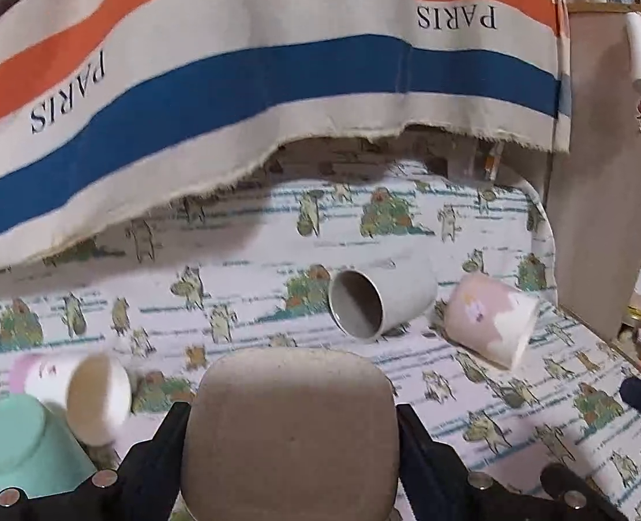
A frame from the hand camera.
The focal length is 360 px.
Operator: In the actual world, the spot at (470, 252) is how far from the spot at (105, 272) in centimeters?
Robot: About 48.9 cm.
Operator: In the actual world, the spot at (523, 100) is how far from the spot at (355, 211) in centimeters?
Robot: About 27.7 cm.
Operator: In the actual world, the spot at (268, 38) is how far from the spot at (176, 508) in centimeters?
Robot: About 40.7 cm.
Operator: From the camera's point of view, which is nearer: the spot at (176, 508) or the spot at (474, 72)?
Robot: The spot at (176, 508).
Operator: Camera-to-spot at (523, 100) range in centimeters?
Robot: About 37.3 cm.
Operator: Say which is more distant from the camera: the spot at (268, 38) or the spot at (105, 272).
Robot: The spot at (105, 272).
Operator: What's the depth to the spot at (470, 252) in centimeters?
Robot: About 49.1 cm.
